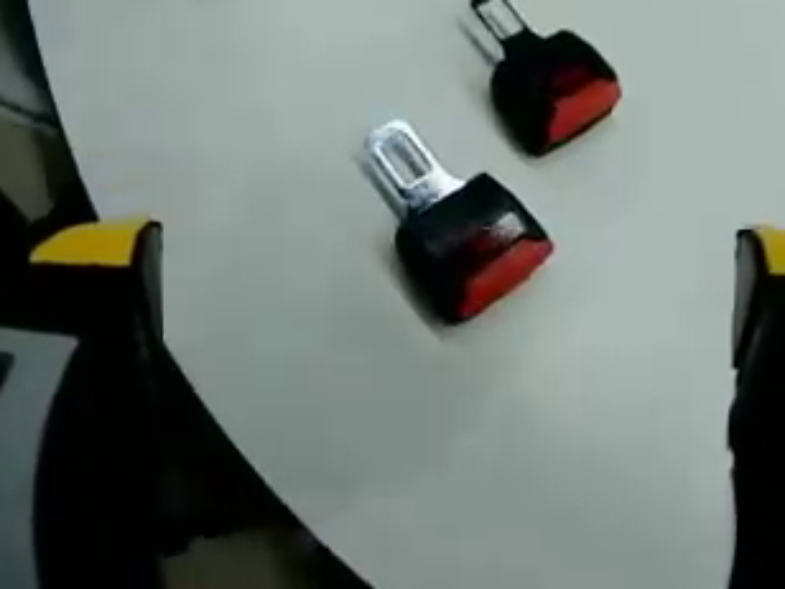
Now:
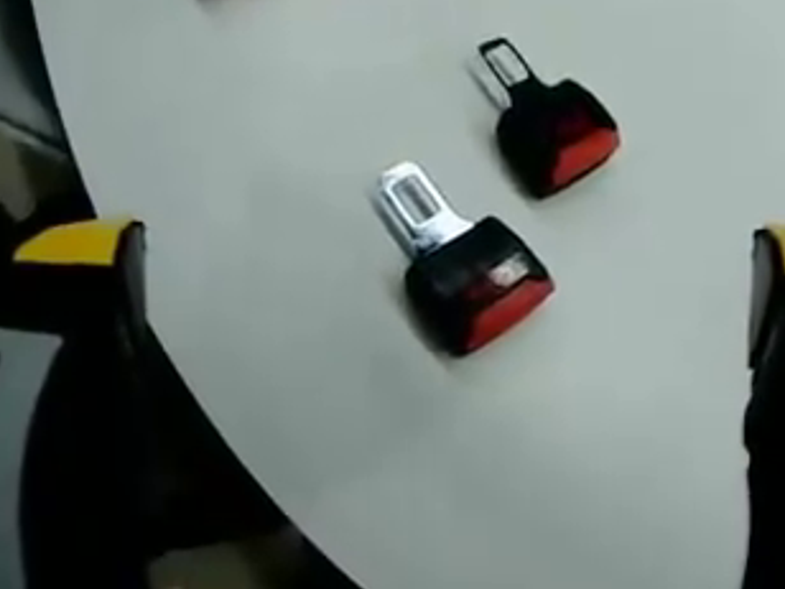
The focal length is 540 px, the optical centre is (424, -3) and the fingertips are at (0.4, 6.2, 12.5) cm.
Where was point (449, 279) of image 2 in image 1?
[441, 239]
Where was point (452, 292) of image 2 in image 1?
[444, 253]
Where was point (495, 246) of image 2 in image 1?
[489, 204]
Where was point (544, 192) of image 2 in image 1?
[540, 149]
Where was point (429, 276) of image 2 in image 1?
[420, 237]
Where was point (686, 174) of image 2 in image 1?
[687, 128]
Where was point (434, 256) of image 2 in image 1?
[425, 215]
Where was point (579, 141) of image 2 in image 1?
[576, 93]
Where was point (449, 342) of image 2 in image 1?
[443, 309]
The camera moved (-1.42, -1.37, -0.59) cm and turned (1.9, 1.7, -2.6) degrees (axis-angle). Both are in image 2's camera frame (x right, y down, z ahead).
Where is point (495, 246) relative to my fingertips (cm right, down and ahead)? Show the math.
Same point in image 1: (489, 204)
Lens distortion: too large to triangulate
Depth by eye ≈ 20.0 cm
Right of the camera ≈ 2.8 cm
Down from the camera ≈ 10.0 cm
Offset = (right, down, depth) − fingertips = (2.8, 10.0, 20.0) − (0.4, 6.2, 12.5) = (2.4, 3.8, 7.5) cm
Between the fingers? no
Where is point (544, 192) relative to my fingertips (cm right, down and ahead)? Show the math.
Same point in image 1: (540, 149)
Lens distortion: too large to triangulate
Depth by eye ≈ 24.0 cm
Right of the camera ≈ 5.6 cm
Down from the camera ≈ 9.2 cm
Offset = (right, down, depth) − fingertips = (5.6, 9.2, 24.0) − (0.4, 6.2, 12.5) = (5.2, 3.0, 11.5) cm
Between the fingers? no
